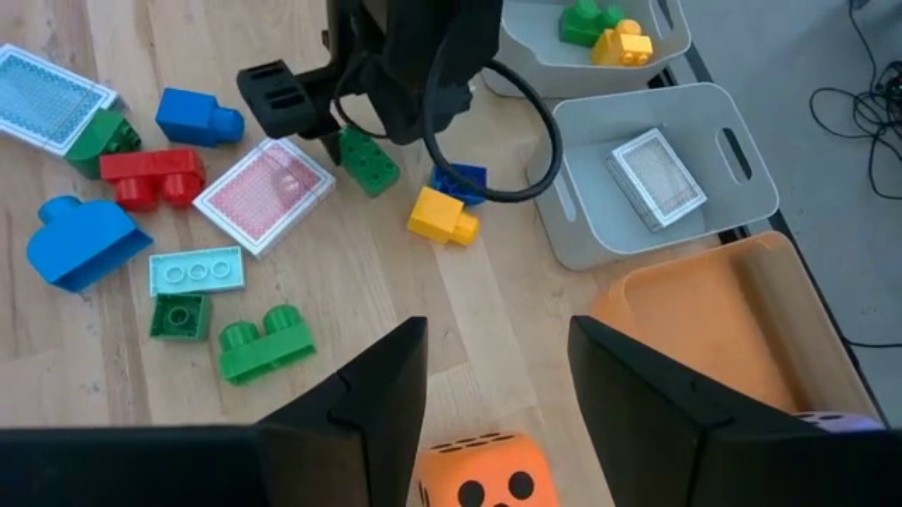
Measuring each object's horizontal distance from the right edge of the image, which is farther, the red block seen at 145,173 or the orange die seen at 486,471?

The red block

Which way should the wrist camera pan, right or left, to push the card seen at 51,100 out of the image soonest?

Right

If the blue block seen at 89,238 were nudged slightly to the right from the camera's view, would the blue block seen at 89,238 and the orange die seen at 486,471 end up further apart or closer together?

Closer together

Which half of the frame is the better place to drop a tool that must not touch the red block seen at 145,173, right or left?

Right

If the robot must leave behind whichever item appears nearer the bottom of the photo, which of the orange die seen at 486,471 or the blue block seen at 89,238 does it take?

The blue block

